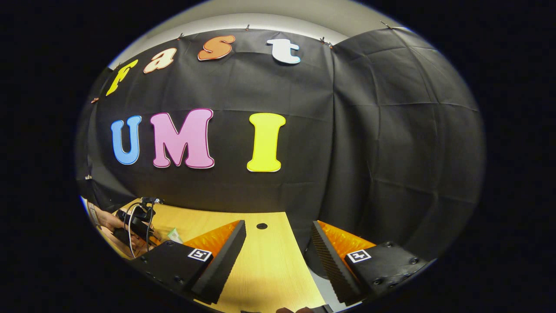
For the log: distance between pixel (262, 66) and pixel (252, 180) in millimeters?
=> About 663 mm
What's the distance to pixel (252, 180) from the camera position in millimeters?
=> About 666 mm
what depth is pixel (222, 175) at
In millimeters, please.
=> About 626 mm
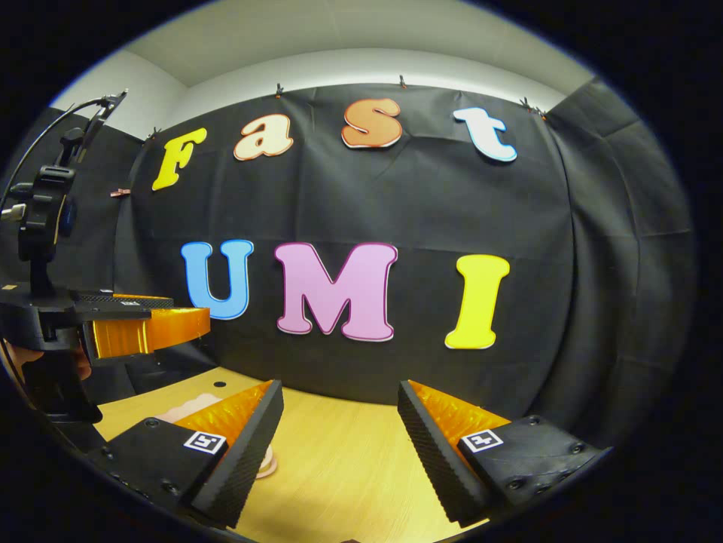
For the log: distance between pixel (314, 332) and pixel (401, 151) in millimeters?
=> About 688 mm
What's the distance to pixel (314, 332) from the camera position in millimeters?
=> About 708 mm
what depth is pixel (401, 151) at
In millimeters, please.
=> About 647 mm
